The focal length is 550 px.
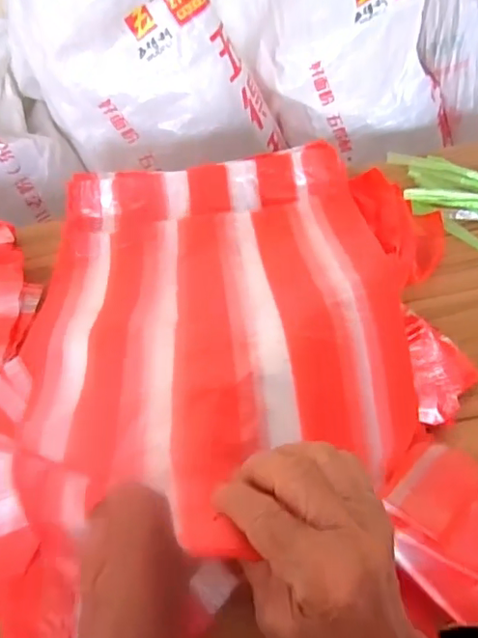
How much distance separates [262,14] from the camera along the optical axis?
2.485 feet

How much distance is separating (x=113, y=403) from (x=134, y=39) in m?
0.517

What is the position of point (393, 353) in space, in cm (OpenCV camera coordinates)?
(11.8, 2.6, 42.5)

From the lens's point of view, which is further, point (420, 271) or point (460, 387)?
point (420, 271)

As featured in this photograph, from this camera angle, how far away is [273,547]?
10.21 inches

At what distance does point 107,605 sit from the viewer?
294mm

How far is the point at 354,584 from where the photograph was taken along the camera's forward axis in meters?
0.247

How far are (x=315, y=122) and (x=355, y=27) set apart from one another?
14.5 cm

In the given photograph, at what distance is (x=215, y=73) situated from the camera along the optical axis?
72.7 cm

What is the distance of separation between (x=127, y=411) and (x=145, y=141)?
1.673 ft

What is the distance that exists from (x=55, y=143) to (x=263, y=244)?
0.431m

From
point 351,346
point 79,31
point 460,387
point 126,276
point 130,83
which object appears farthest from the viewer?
point 130,83

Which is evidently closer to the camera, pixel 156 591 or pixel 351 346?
pixel 156 591

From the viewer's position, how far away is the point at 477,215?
23.90 inches

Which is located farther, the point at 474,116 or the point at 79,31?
the point at 474,116

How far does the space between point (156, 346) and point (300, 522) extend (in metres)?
0.182

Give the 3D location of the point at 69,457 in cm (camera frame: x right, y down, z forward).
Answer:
(-10.6, 8.6, 35.1)

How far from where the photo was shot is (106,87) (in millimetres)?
702

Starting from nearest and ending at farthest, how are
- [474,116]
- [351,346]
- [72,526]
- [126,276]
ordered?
[72,526], [351,346], [126,276], [474,116]

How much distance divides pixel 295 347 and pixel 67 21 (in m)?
0.508

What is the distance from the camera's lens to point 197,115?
2.451 feet

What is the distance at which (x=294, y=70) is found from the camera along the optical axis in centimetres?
80.8

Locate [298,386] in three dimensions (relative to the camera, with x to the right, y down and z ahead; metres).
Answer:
(0.040, 0.044, 0.371)
